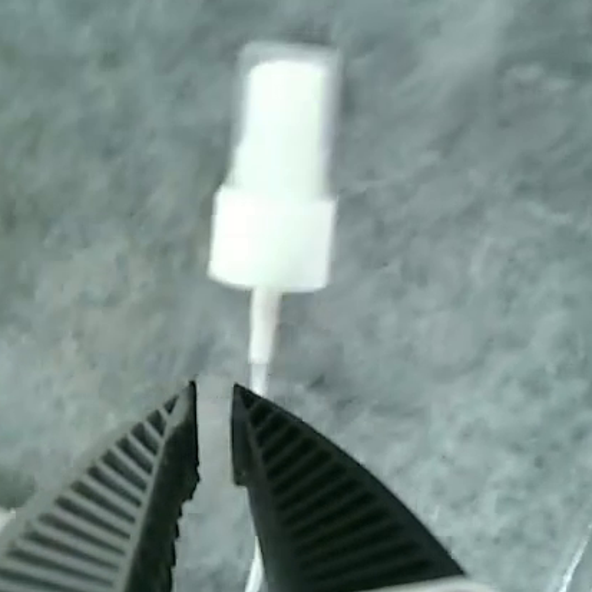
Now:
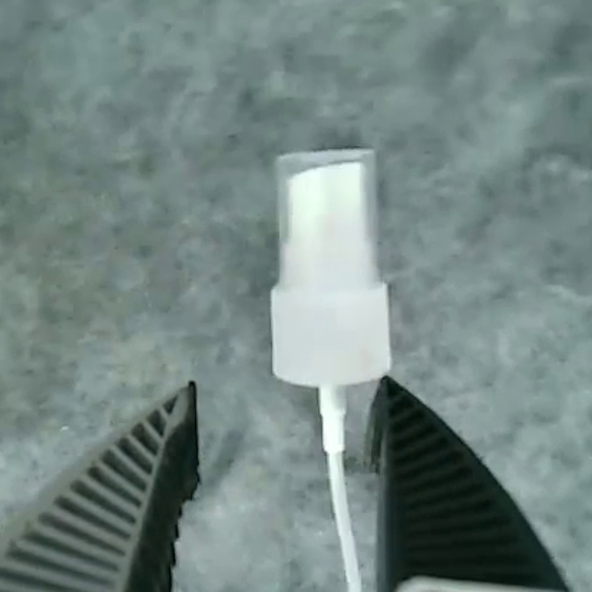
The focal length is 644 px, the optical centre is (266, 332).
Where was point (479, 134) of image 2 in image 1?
[455, 36]
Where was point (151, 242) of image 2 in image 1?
[112, 143]
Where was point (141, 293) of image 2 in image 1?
[101, 196]
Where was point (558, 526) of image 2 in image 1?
[525, 456]
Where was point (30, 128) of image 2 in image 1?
out of view
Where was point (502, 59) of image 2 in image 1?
out of view
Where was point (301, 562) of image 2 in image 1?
hidden
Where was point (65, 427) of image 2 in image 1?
[25, 336]
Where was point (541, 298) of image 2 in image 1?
[512, 215]
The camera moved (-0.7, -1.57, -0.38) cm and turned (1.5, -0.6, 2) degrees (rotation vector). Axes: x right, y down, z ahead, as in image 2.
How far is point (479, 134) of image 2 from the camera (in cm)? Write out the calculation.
Same point in image 1: (455, 36)
Lens distortion: small
Corrected for the turn = (455, 36) rotated by (-1.5, 0.6, -2) degrees = (450, 49)
Shift in y = 49 - 134 = -85 px
Pixels from centre = 49 - 332 = -283 px
Depth = (focal length · move down - pixels from centre · move ahead) / shift = (644 · (-1.57) - (-283) · (-0.38)) / (-85) = (-1011.08 - 107.54) / (-85) = -1118.62 / (-85) = 13.2 cm
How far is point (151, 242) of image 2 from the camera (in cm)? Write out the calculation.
Same point in image 1: (112, 143)
Lens distortion: small
Corrected for the turn = (112, 143) rotated by (-1.5, 0.6, -2) degrees = (114, 167)
Shift in y = 167 - 242 = -75 px
Pixels from centre = 167 - 332 = -165 px
Depth = (focal length · move down - pixels from centre · move ahead) / shift = (644 · (-1.57) - (-165) · (-0.38)) / (-75) = (-1011.08 - 62.7) / (-75) = -1073.78 / (-75) = 14.3 cm
